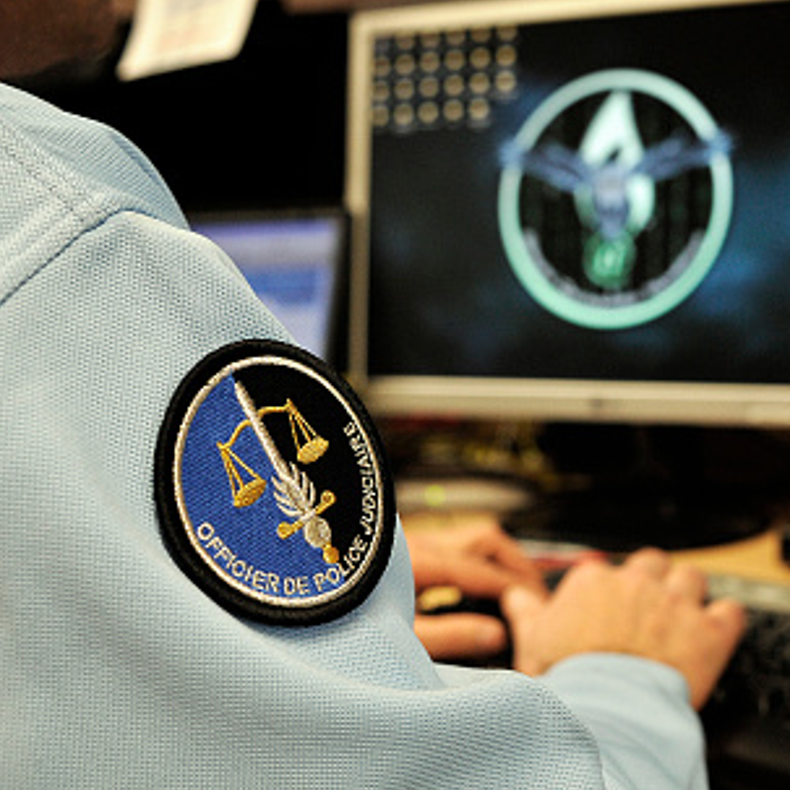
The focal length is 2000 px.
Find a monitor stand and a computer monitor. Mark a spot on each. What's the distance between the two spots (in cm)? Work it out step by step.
Monitor stand: at (634, 499), depth ~ 164.1 cm
Computer monitor: at (642, 202), depth ~ 154.4 cm
Difference across the image ~ 23.3 cm
Depth difference = 164.1 - 154.4 = 9.7 cm
Total distance = sqrt(difference across the image**2 + depth difference**2) = sqrt(23.3**2 + 9.7**2) = 25.2 cm
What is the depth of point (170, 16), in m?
1.894
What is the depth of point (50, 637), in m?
0.781
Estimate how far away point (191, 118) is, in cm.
195.8
